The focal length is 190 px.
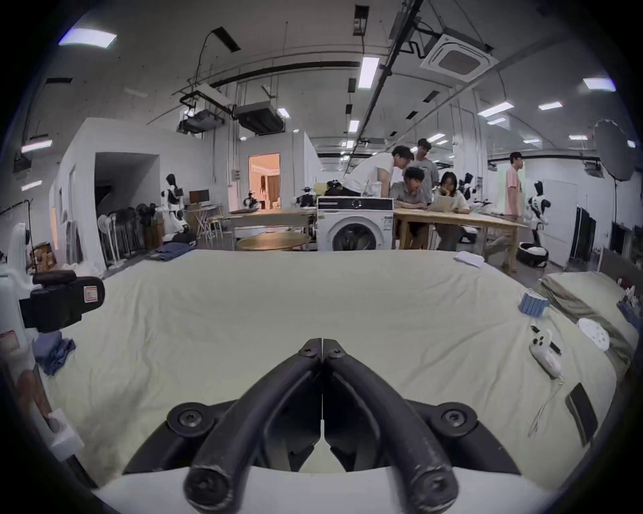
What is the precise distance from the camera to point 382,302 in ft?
1.598

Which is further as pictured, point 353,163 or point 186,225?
point 353,163

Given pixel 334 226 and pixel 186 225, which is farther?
pixel 186 225

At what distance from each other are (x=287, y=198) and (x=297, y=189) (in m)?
0.457

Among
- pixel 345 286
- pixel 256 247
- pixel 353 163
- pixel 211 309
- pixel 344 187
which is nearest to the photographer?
pixel 211 309

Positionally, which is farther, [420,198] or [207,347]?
[420,198]

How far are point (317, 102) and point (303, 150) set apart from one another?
309.4cm

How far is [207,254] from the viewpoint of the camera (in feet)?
3.183

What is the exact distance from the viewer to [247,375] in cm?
26.7

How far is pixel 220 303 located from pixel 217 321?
0.092 meters

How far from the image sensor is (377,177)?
1.770 m

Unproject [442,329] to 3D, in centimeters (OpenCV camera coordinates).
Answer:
(27.6, 16.4, 35.6)

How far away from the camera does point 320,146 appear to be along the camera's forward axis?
7687 mm

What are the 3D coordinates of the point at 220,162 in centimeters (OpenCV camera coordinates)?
(-322.6, -300.6, 503.7)

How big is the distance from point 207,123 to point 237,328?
6.349 metres

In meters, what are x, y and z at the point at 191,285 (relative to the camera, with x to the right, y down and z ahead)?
(-0.464, 0.103, 0.571)

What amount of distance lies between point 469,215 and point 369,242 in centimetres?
128.6

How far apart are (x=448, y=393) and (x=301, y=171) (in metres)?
6.390

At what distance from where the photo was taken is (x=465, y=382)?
21.5cm

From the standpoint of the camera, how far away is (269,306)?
481 millimetres

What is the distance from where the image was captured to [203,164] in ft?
15.688

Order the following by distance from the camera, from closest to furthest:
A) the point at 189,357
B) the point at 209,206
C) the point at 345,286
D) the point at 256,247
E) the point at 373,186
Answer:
the point at 189,357 → the point at 345,286 → the point at 373,186 → the point at 256,247 → the point at 209,206

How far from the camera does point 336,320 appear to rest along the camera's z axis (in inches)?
16.75
